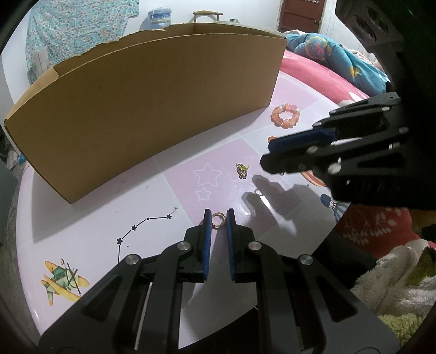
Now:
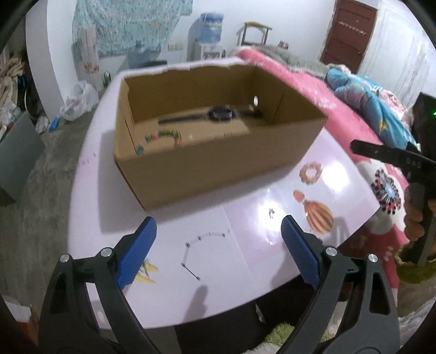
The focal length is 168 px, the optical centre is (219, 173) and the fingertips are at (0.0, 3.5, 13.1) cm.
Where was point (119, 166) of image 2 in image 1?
[10, 134]
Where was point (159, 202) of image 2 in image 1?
[84, 187]
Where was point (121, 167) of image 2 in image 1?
[12, 134]
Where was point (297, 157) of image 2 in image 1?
[263, 97]
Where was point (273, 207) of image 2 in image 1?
[242, 161]
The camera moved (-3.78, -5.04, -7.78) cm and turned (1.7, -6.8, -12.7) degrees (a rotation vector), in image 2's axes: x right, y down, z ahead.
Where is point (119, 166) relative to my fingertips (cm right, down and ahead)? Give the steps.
Same point in image 1: (10, 134)
Lens distortion: too large to triangulate
Depth by eye ≈ 13.2 cm
Right of the camera ≈ -9.0 cm
Down from the camera ≈ -0.6 cm
From the fingertips = (right, down, depth) − fingertips = (-9.0, -0.6, 13.2) − (0.0, 3.5, 13.1) = (-9.0, -4.1, 0.1) cm
Between the fingers? no
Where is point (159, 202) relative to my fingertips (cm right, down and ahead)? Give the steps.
Same point in image 1: (84, 187)
Lens distortion: too large to triangulate
Depth by eye ≈ 20.8 cm
Right of the camera ≈ -7.9 cm
Down from the camera ≈ 3.9 cm
From the fingertips = (right, down, depth) − fingertips = (-7.9, 3.9, 20.8) − (0.0, 3.5, 13.1) = (-7.9, 0.4, 7.7) cm
Between the fingers? no
